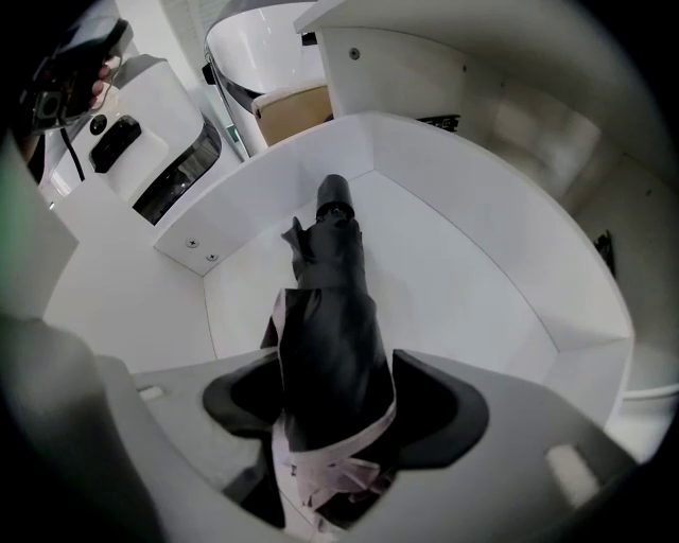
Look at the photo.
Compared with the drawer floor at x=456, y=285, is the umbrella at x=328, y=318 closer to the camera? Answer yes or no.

Yes.

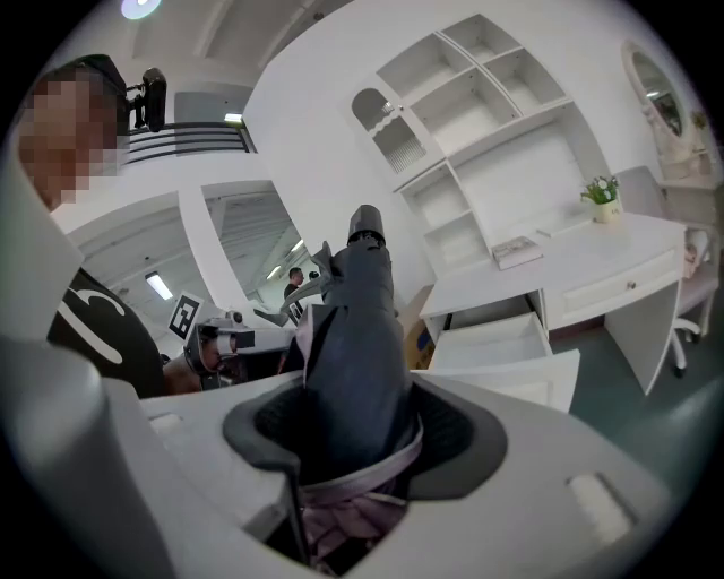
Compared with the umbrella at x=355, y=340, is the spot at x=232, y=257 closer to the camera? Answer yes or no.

No.

